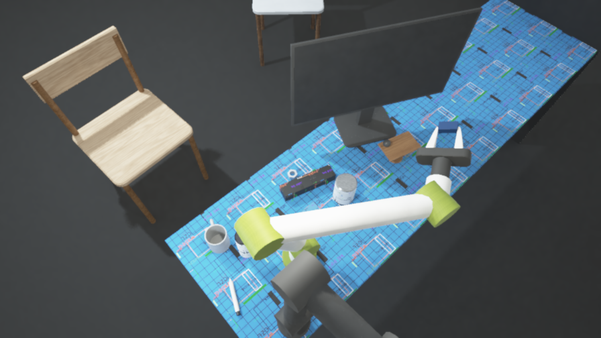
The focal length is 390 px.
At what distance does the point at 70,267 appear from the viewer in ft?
6.60

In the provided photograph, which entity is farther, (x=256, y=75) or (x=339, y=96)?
(x=256, y=75)

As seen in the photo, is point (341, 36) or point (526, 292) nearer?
point (341, 36)

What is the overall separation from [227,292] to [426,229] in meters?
1.31

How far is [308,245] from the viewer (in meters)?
1.10

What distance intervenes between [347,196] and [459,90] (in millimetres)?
764

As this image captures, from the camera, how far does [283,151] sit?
7.876 ft

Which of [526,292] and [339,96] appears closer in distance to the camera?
[339,96]

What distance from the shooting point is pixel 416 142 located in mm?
1428

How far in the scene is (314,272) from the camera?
0.71m

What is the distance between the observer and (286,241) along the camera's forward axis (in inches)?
35.92

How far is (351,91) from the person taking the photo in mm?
1343

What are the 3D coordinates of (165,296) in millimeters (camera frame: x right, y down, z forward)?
(-675, 638, 1945)

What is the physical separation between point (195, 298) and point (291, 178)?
0.94 metres

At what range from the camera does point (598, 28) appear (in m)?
1.75

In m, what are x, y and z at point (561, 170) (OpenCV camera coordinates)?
(1.584, 0.010, 2.361)

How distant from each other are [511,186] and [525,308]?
27.50 inches
